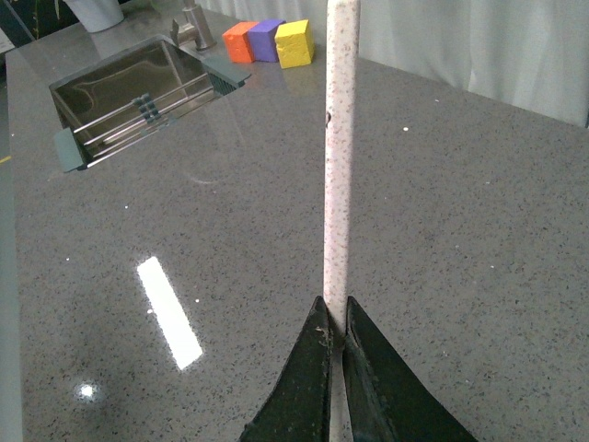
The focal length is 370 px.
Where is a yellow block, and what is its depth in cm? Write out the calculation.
Location: (295, 45)
Edges: (276, 48), (313, 40)
Span in pixels = sqrt((313 - 276)^2 + (48 - 40)^2) = 38 px
Real span ≈ 7.1 cm
Distance from the camera = focal length * real span / span in pixels = 370 * 7.1 / 38 = 69.1 cm
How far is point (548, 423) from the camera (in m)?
0.237
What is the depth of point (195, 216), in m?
0.478
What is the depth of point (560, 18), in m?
0.380
